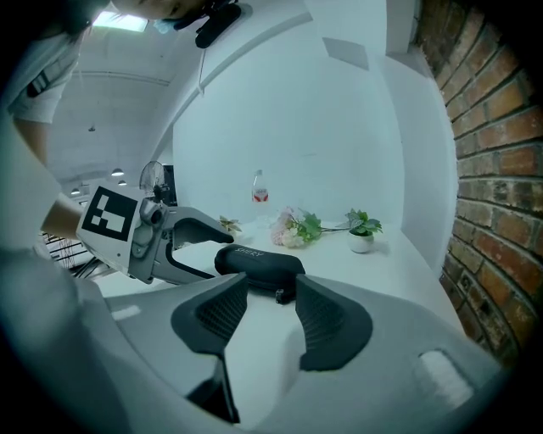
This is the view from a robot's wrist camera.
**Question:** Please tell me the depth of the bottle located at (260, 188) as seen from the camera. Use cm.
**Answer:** 45.4

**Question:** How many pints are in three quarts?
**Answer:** Six pints

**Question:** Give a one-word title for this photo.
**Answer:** Gripping

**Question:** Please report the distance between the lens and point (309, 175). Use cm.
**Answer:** 60.2

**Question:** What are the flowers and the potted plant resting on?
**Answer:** A white tabletop

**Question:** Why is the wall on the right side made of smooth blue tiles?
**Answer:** The wall on the right is actually made of reddish-brown bricks.

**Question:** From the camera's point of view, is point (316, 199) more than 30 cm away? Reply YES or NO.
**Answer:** YES

